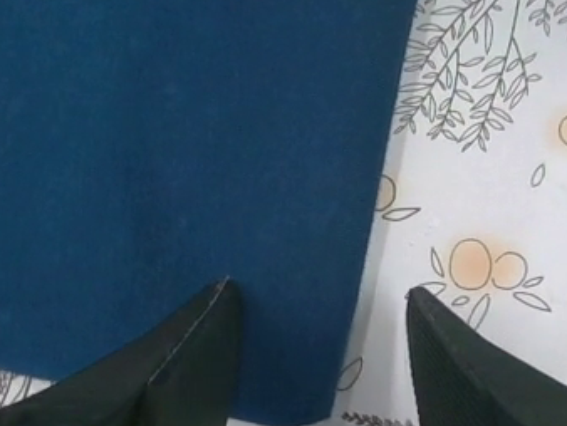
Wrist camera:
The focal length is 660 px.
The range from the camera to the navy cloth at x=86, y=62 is 16.3 cm.
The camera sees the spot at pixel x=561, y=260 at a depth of 16.1 cm.
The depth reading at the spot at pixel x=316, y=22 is 16.1 cm.
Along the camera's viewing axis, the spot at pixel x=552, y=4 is 16.3 cm out.
